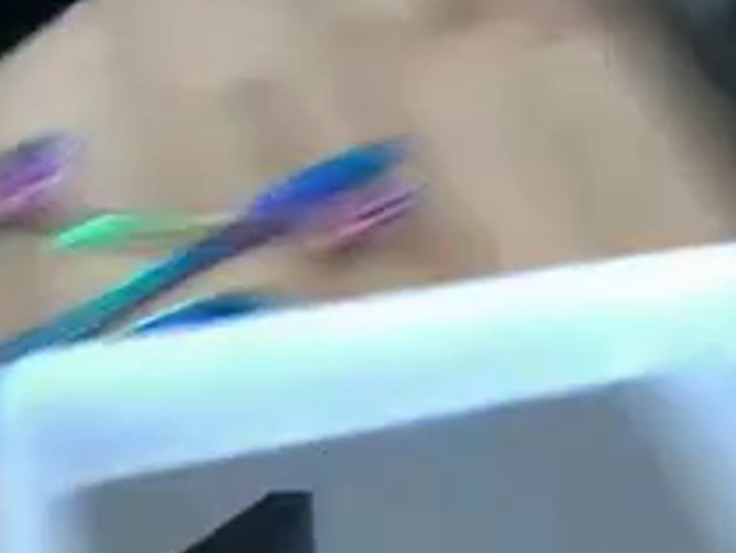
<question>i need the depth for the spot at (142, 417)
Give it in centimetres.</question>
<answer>36.7 centimetres</answer>
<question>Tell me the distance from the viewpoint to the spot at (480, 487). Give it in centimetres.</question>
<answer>38.1 centimetres</answer>
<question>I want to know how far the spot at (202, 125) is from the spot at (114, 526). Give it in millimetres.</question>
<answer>199 millimetres</answer>
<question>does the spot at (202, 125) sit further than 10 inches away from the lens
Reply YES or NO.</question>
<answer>YES</answer>
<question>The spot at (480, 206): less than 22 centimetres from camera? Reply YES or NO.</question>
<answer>NO</answer>
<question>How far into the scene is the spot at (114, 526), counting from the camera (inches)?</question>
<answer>14.2 inches</answer>
